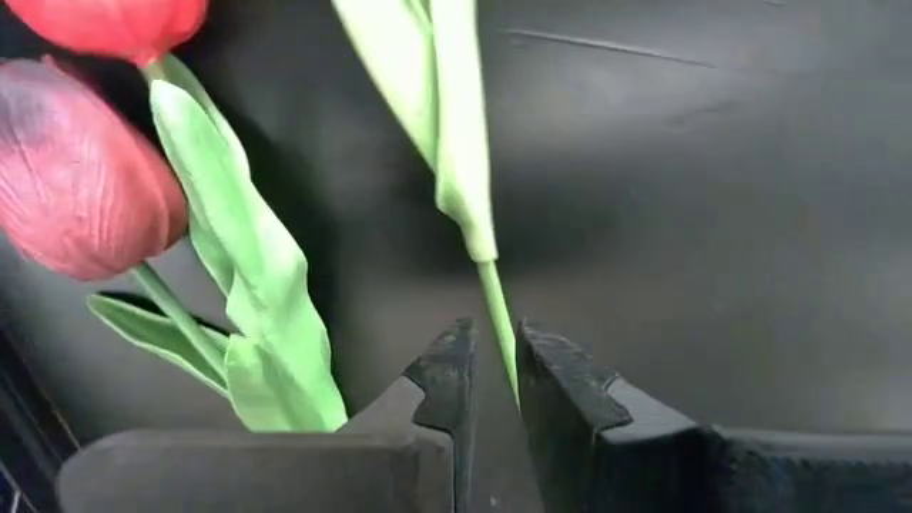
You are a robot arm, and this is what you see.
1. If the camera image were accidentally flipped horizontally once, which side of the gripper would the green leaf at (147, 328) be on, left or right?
right
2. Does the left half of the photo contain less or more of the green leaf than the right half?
more
